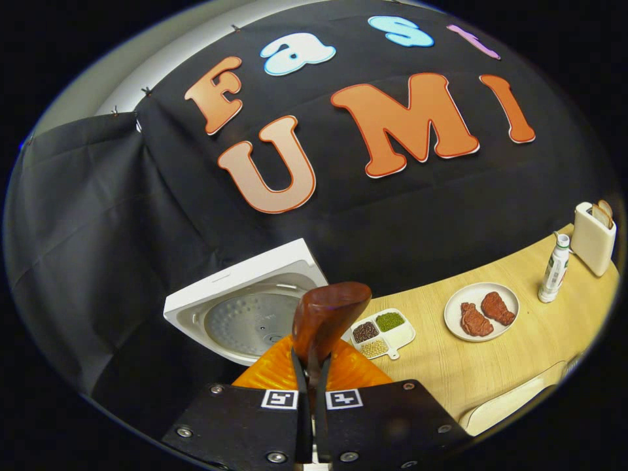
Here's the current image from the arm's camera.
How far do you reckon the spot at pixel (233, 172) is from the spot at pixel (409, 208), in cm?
around 60.2 cm

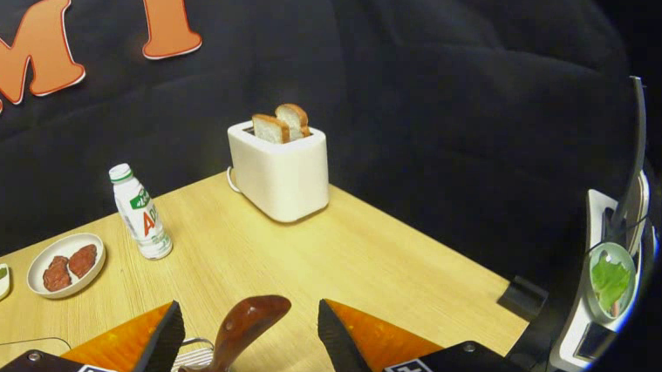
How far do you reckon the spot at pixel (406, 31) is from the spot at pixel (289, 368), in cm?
around 88.0 cm

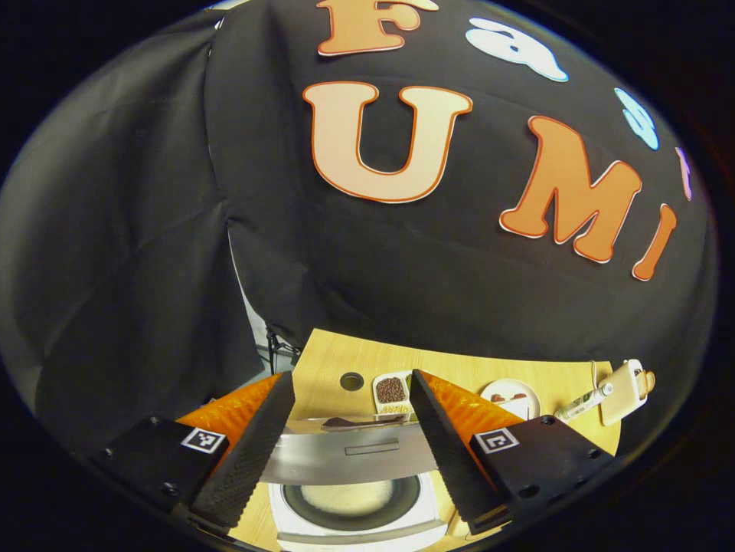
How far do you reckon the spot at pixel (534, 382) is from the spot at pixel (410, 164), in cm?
around 74.3 cm

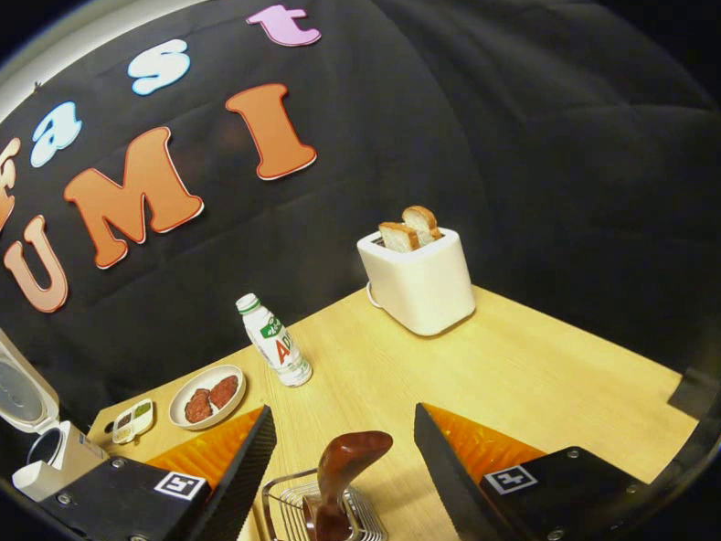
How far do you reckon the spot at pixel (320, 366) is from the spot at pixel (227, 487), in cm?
around 46.7 cm

